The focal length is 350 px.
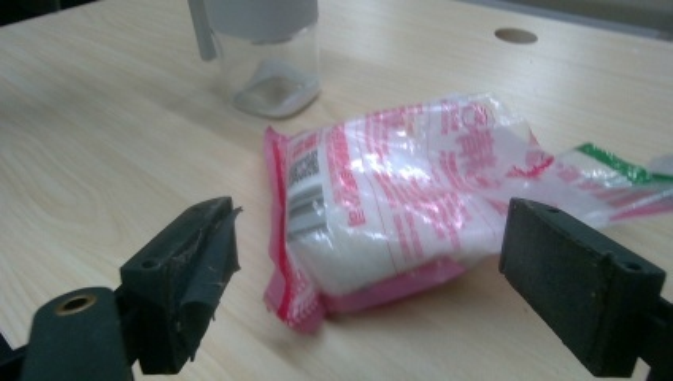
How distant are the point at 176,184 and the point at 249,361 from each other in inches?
5.37

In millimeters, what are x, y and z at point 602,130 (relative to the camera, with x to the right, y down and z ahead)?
(218, -49, 280)

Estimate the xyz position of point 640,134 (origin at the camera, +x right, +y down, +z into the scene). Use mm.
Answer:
(246, -45, 277)

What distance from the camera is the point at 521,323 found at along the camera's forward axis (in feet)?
0.56

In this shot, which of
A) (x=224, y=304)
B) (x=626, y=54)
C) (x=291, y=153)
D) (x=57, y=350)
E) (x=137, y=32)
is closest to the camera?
(x=57, y=350)

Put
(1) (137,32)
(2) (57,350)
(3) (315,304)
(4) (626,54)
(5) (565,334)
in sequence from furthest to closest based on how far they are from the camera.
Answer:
(1) (137,32), (4) (626,54), (3) (315,304), (5) (565,334), (2) (57,350)

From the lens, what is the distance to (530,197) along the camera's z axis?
171mm

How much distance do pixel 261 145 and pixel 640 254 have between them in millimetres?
257

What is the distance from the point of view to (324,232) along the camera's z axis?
15.4 centimetres

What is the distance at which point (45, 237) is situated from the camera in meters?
0.21

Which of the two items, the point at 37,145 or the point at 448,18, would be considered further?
the point at 448,18

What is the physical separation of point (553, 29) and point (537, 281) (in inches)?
18.63

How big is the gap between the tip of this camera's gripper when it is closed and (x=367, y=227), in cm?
4.1

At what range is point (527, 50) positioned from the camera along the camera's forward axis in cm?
39.0

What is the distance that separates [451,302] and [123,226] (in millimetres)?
200

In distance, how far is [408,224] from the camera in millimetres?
149

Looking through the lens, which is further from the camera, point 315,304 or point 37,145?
point 37,145

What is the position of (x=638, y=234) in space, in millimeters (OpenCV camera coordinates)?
(186, 27, 210)

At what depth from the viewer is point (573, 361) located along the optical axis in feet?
0.52

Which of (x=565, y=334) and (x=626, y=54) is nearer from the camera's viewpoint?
(x=565, y=334)

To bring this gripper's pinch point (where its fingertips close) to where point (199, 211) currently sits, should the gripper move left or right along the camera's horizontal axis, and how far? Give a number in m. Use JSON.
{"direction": "left", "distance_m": 0.041}

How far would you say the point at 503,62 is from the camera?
367mm

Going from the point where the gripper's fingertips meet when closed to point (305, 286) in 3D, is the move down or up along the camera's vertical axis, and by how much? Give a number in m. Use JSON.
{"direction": "down", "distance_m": 0.037}

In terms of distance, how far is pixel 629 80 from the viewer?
33.9 centimetres

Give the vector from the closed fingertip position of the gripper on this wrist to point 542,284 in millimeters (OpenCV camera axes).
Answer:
(39, 15, -34)

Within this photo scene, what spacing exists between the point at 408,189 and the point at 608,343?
0.366 feet

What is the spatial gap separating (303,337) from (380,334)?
37mm
